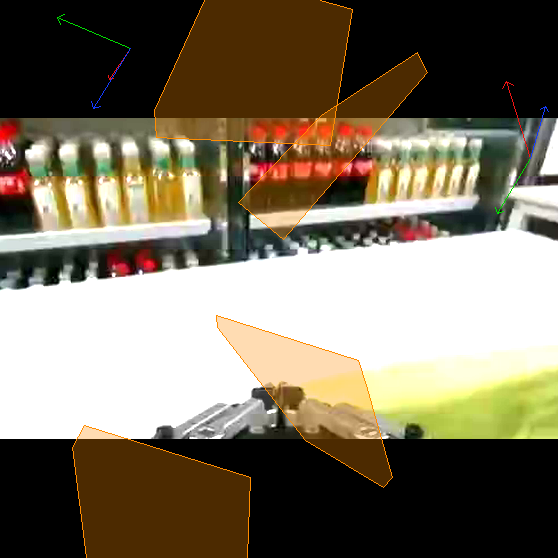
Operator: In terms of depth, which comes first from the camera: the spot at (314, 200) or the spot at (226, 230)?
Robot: The spot at (226, 230).
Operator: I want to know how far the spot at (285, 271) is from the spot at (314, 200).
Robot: About 68.6 cm.
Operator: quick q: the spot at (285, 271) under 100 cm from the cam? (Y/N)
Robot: Y.
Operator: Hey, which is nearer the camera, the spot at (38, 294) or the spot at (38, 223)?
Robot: The spot at (38, 294).
